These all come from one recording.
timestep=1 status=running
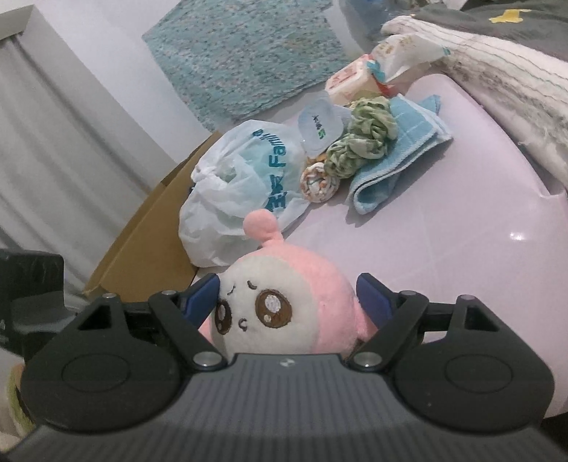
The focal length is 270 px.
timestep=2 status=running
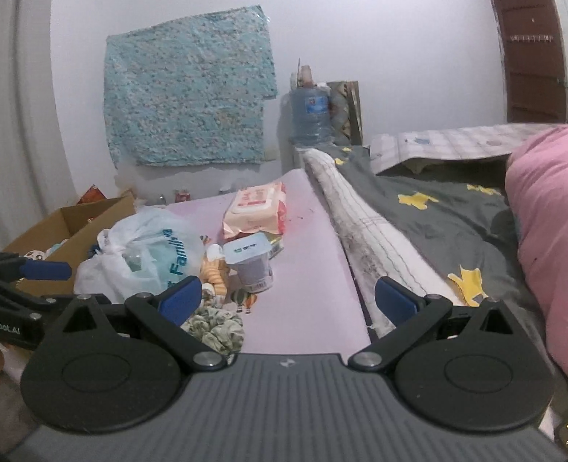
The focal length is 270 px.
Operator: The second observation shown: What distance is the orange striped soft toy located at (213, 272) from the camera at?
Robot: about 1.2 feet
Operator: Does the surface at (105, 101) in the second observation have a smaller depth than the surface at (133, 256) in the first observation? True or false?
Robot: false
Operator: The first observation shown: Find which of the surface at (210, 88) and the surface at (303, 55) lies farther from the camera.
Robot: the surface at (210, 88)
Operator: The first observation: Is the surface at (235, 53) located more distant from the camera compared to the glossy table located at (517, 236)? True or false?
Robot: true
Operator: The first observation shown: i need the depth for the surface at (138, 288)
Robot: about 1.1 feet
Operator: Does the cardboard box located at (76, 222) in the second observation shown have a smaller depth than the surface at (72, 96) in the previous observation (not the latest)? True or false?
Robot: true
